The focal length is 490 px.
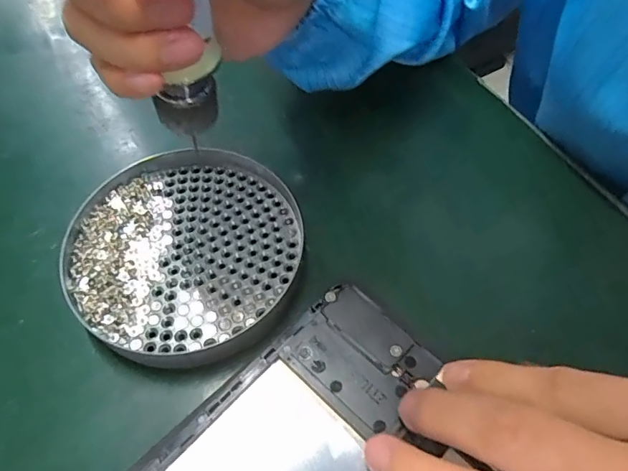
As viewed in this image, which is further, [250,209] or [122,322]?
[250,209]

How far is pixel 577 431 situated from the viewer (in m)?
0.139

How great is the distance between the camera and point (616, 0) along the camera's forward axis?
0.204 m

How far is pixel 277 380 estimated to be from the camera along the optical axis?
194 mm

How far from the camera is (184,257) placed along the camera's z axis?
9.57 inches

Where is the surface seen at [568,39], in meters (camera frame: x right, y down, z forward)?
(0.121, -0.093, 0.233)

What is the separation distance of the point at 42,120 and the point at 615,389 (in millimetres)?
331

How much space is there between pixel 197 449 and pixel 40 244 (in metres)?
0.148

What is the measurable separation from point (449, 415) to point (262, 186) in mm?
157

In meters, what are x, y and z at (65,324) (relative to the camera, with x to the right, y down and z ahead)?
(-0.119, 0.043, 0.236)

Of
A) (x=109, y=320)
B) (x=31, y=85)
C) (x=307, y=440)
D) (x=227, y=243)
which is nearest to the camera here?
(x=307, y=440)

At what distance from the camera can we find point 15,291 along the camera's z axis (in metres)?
0.243

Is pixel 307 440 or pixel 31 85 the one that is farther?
pixel 31 85

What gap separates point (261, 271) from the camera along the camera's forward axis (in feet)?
0.783

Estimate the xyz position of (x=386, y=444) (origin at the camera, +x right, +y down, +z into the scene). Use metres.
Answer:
(0.024, 0.069, 0.162)

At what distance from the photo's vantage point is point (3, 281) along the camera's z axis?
0.245m

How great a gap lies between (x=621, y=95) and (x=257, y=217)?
0.179m

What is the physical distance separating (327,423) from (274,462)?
0.077 ft

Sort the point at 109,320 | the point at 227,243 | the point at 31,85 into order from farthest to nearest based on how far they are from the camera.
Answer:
the point at 31,85 > the point at 227,243 > the point at 109,320

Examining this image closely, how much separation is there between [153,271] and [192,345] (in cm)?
4.4

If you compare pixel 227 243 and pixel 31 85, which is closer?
pixel 227 243

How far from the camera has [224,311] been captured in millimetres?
226

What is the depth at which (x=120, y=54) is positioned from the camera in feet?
0.547
